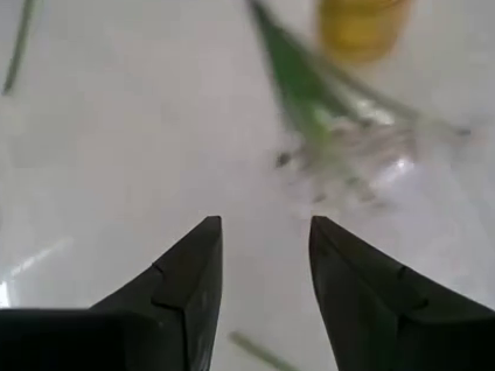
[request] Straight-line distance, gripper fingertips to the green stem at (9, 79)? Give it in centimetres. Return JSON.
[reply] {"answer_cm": 36.2}
